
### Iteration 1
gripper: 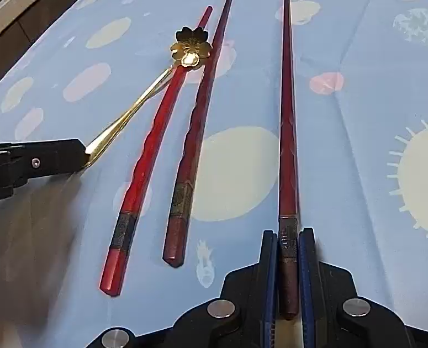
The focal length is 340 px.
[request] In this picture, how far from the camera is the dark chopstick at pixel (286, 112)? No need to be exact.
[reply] 17 centimetres.

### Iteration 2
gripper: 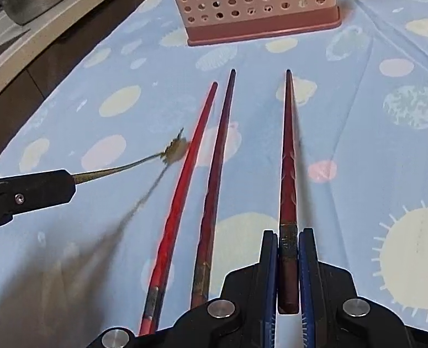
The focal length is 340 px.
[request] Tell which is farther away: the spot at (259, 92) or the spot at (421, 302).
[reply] The spot at (259, 92).
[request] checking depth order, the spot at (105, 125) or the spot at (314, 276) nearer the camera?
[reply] The spot at (314, 276).
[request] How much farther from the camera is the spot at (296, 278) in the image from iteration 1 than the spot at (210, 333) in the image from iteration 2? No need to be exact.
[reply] 4 centimetres.
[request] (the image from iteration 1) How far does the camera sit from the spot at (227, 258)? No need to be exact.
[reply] 14 centimetres.
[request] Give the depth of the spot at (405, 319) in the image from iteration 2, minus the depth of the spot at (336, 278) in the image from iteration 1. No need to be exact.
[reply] 5 centimetres.
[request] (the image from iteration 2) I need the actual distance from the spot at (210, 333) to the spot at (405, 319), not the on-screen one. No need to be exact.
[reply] 11 centimetres.
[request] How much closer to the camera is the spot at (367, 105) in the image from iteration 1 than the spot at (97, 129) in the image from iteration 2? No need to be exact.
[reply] 18 centimetres.
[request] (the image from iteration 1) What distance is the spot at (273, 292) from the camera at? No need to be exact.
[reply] 8 centimetres.
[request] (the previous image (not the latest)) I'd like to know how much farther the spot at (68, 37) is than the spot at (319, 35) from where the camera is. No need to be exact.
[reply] 16 centimetres.
